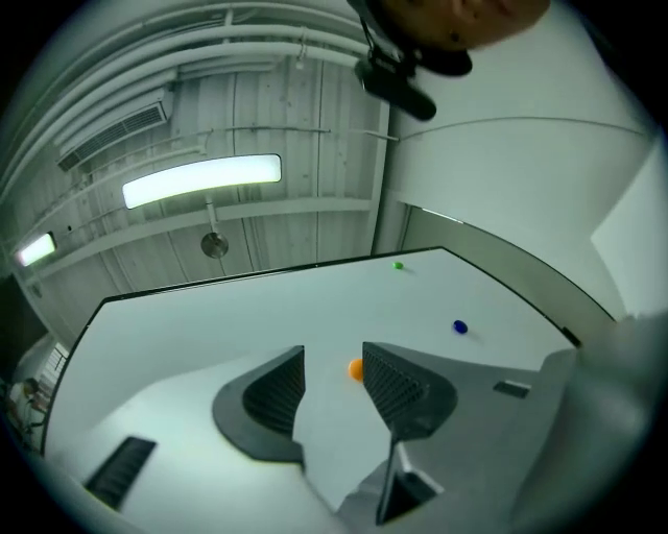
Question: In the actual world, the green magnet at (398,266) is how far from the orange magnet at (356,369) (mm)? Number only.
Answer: 314

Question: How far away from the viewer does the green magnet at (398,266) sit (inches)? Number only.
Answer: 16.5

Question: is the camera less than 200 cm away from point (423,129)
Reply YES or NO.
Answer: YES.

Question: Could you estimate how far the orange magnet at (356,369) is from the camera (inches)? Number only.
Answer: 6.9

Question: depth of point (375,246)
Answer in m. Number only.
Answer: 1.965

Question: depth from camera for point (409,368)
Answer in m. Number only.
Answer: 0.057

